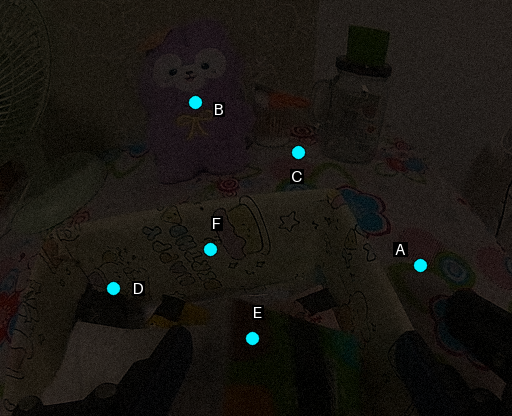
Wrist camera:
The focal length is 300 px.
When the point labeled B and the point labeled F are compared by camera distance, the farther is the point labeled B.
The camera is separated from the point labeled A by 25.5 centimeters.
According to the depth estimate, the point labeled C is 41.8 centimeters from the camera.
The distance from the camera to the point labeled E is 10.3 centimeters.
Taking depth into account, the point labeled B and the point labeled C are 16.1 centimeters apart.
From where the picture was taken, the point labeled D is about 19.6 centimeters away.
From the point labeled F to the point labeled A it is 20.0 centimeters.
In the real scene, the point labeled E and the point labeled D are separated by 13.8 centimeters, point to point.
